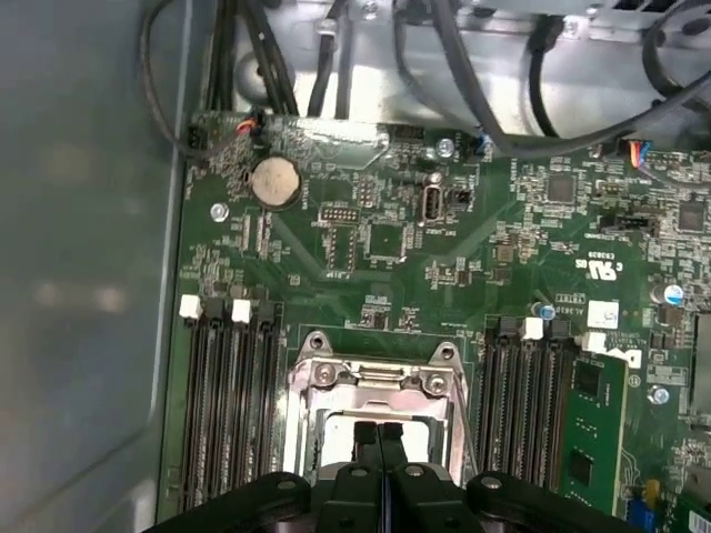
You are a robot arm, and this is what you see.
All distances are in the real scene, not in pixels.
Give me the direct distance from the point at (29,474) to the point at (320,295). Tell me briefly. Answer: Estimated: 0.111 metres.
Which of these is closer to the viewer: the point at (87,27) or the point at (193,422)? Answer in a sentence. Answer: The point at (87,27) is the nearer one.
how far the point at (199,295) from the point at (701,230)
Tell me briefly. Answer: Somewhere around 0.218 metres.
Find the distance between the point at (701,230) and the camera. Tell me briefly. Answer: Depth: 0.189 metres.
depth from camera for the point at (320,295)
Answer in a sentence. Answer: Its depth is about 0.188 metres.
What's the as-the-crow-flies distance from the point at (50,378) to the point at (193,422)? Answer in a sentence. Answer: I get 0.080 metres.
